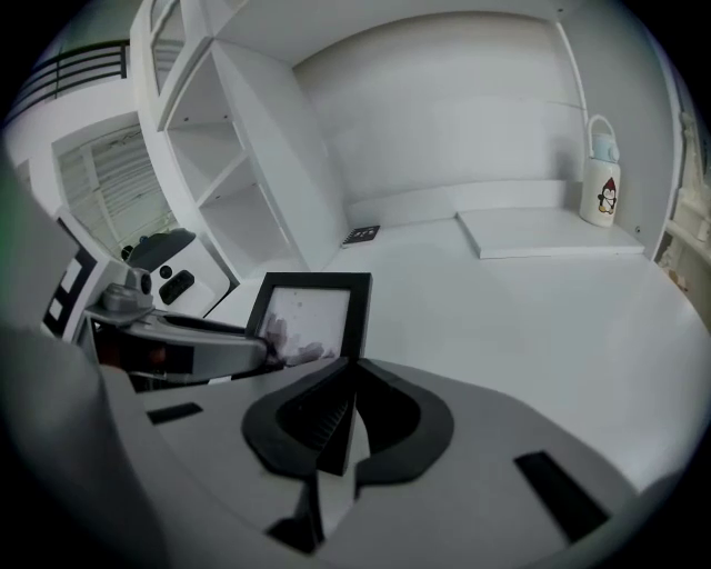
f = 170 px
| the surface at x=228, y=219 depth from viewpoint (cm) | 38.4 |
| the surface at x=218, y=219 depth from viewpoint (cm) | 35.7 |
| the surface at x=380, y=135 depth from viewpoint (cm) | 32.4 |
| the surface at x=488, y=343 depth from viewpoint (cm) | 13.0 |
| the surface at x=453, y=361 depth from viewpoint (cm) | 13.1 |
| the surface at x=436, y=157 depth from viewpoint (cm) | 31.9 |
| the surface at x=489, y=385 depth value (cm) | 10.3 |
